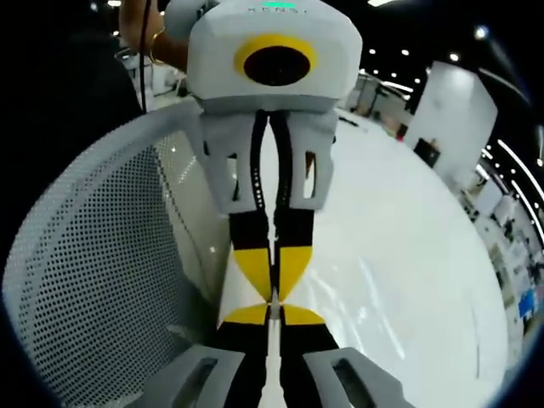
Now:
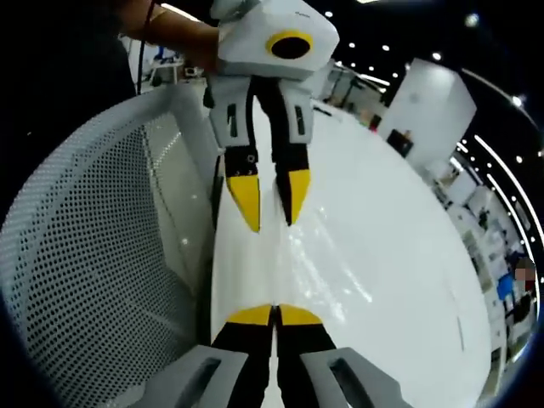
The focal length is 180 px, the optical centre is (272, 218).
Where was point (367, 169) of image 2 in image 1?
[394, 183]
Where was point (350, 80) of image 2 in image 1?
[375, 88]
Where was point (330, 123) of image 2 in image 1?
[356, 134]
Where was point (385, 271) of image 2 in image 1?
[406, 298]
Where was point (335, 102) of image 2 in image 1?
[361, 111]
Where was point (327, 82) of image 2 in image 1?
[353, 91]
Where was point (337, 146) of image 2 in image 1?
[363, 159]
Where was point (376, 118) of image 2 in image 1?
[402, 127]
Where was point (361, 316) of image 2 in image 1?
[374, 348]
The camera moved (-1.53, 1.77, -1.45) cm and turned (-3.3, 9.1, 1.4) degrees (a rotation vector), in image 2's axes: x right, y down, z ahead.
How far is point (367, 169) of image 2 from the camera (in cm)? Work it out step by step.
In image 1: (394, 183)
Lens distortion: too large to triangulate
Estimated depth ≈ 54.2 cm
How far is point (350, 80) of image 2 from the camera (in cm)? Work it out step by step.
In image 1: (375, 88)
Lens distortion: too large to triangulate
Estimated depth ≈ 359.5 cm
